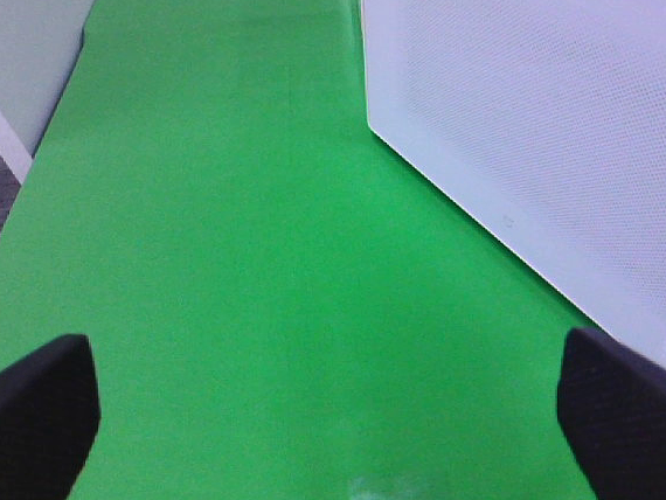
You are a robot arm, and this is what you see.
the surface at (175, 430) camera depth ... 39.0 centimeters.
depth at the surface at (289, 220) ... 50.0 centimeters.
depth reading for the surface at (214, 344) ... 42.9 centimeters.
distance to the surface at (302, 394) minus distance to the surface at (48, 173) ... -17.2 centimeters.
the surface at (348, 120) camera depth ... 57.7 centimeters.
